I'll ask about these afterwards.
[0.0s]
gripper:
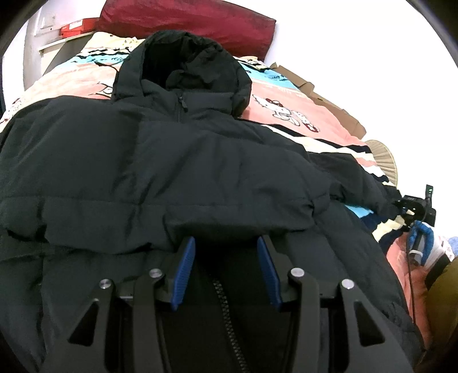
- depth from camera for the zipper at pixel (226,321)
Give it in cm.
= 9.4
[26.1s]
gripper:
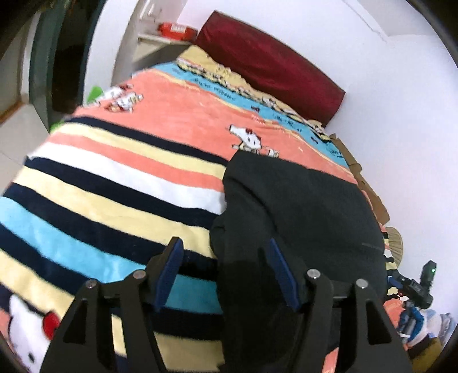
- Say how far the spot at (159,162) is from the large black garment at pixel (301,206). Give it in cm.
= 26.8
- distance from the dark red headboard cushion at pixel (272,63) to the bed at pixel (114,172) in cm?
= 146.8
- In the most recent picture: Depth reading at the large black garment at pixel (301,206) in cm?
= 21.7
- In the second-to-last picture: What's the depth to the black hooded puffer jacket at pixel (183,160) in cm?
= 14.5
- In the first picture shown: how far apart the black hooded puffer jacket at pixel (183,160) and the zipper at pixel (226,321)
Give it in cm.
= 12.8
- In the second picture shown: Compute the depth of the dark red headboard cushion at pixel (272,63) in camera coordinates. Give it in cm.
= 113.0
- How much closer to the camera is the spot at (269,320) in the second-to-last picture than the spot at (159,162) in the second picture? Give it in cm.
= 23.4
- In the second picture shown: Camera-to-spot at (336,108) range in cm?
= 137.9
